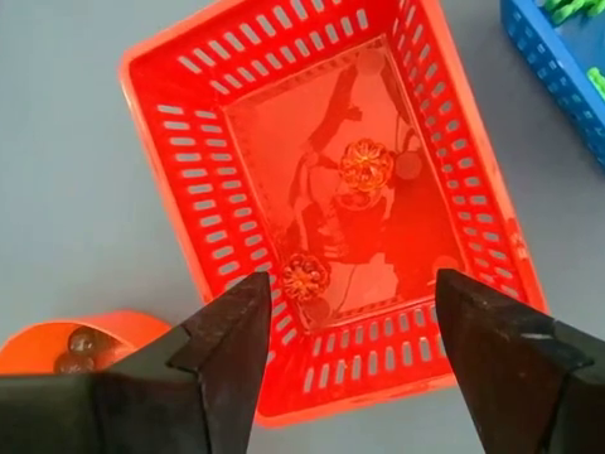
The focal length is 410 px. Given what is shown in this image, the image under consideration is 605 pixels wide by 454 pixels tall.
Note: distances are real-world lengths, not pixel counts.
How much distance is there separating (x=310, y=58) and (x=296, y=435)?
0.623 ft

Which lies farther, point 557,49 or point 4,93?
point 4,93

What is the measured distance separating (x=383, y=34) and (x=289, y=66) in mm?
44

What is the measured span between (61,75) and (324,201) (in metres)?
0.165

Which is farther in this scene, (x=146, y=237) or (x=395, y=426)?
(x=146, y=237)

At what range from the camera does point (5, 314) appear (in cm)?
25.6

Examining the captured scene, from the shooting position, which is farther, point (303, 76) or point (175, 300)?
point (175, 300)

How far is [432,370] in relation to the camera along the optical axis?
0.475ft

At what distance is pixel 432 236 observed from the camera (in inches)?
7.39

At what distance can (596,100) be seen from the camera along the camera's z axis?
0.118m

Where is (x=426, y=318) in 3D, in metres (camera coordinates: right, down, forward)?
(0.055, 0.040, 0.179)

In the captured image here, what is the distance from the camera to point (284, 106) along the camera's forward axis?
0.198 metres

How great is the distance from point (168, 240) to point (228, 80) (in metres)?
0.092

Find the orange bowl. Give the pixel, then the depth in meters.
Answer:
(71, 349), 0.230 meters

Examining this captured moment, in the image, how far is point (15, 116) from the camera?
0.787ft

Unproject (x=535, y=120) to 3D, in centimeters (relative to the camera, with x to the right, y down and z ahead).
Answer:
(10.0, -4.6, 17.4)

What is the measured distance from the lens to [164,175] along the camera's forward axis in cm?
15.5

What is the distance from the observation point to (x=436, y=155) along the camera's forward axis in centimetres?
17.7
